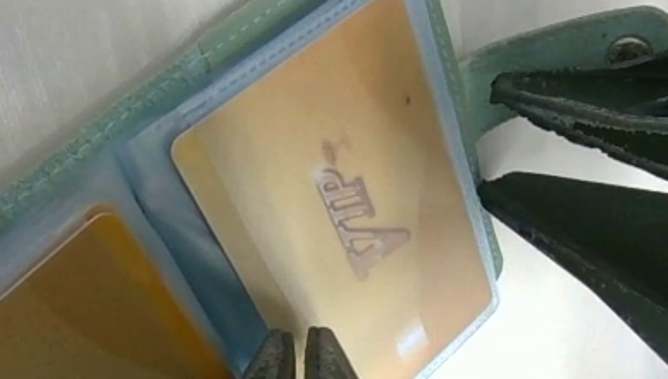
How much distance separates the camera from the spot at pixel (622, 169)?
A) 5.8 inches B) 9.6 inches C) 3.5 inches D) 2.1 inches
B
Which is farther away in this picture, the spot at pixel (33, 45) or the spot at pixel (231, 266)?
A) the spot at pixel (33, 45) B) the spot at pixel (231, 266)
B
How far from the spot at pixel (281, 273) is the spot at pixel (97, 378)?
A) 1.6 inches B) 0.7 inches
A
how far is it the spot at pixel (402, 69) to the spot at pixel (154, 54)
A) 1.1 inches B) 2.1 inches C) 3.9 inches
B
